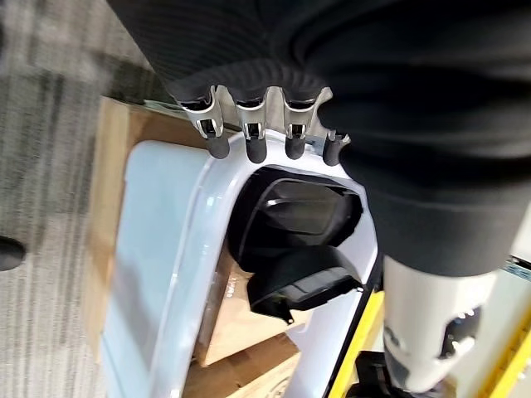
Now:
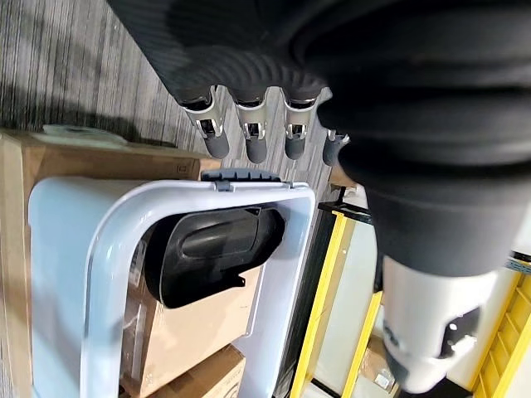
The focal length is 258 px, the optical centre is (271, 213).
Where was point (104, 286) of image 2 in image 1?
[210, 216]
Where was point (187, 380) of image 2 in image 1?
[244, 357]
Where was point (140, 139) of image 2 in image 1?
hidden
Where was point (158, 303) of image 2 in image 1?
[233, 266]
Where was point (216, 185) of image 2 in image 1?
[313, 144]
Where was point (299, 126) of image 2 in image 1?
on the gripper
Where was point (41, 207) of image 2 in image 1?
[139, 163]
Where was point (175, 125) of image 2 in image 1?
hidden
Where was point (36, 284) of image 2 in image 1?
[123, 237]
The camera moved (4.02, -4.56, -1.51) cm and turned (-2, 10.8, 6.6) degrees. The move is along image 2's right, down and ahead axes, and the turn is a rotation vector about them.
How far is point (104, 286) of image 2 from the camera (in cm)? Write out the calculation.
Match in image 1: (210, 216)
Lens distortion: small
With the camera's turn undone = (210, 216) rotated by (2, -10.8, -6.6) degrees = (156, 217)
Parallax in y = 217 - 286 = -69 px
Pixels from centre = 217 - 213 = 4 px
Depth = (focal length · move down - pixels from centre · move ahead) / parallax = (258 · (-4.56) - 4 · (-1.51)) / (-69) = (-1176.48 - (-6.04)) / (-69) = -1170.44 / (-69) = 17.0 cm
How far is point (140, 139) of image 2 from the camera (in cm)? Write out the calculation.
Match in image 1: hidden, so can't triangulate
Depth ≈ 60.1 cm
